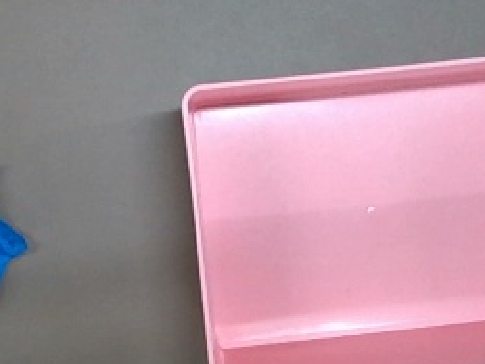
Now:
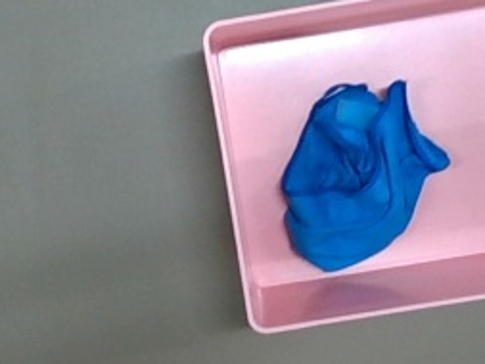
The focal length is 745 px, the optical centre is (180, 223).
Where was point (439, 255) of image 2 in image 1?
[401, 326]
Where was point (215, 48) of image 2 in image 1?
[192, 110]
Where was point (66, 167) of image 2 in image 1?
[33, 217]
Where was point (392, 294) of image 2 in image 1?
out of view
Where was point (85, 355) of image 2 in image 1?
out of view
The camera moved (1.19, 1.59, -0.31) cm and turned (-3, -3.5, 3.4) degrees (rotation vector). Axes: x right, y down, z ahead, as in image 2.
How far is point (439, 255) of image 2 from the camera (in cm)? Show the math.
Match in image 1: (401, 326)
Lens distortion: small
Corrected for the turn = (401, 326) rotated by (3, 3.5, -3.4) degrees = (455, 273)
Parallax in y = 273 - 255 = 18 px
Pixels from centre = 273 - 223 = 50 px
Depth = (focal length * move down - pixels from centre * move ahead) / parallax = (745 * 1.59 - 50 * (-0.31)) / 18 = (1184.55 - (-15.5)) / 18 = 1200.05 / 18 = 66.7 cm
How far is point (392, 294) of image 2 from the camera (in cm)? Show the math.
Match in image 1: out of view, so can't triangulate
Depth: about 61.0 cm
